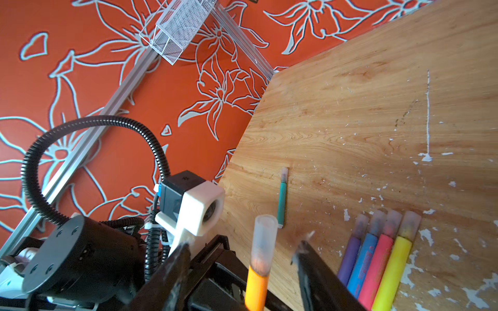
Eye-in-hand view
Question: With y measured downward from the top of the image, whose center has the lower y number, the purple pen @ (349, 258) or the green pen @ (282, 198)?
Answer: the green pen

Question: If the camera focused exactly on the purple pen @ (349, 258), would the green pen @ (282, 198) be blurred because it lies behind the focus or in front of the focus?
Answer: behind the focus

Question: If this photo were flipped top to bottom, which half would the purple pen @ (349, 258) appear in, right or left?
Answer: right

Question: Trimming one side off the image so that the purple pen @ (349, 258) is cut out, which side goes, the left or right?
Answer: right

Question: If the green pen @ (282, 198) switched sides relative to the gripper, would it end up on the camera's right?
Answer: no

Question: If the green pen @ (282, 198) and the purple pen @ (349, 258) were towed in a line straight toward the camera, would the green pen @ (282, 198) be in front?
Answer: no

